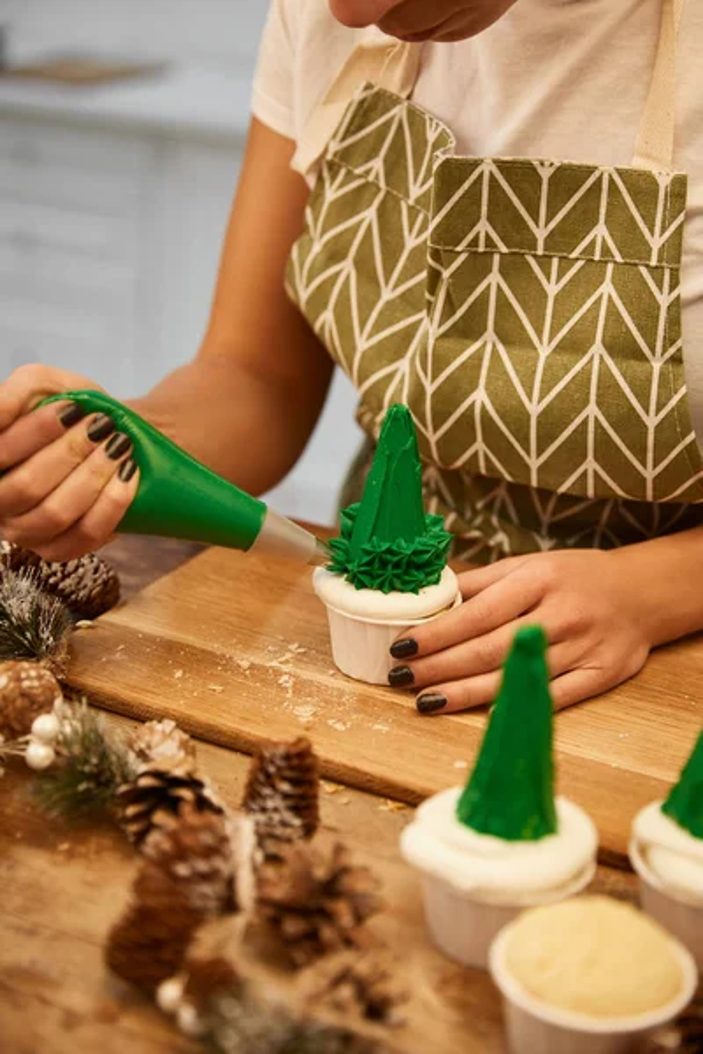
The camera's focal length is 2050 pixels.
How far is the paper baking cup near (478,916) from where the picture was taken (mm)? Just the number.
750
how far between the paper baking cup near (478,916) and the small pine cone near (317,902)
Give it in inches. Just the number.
2.3
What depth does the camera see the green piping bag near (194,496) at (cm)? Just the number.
94.0
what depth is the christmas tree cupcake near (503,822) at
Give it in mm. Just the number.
753
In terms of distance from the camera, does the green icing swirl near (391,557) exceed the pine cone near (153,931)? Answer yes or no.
yes
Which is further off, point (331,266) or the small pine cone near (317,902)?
point (331,266)
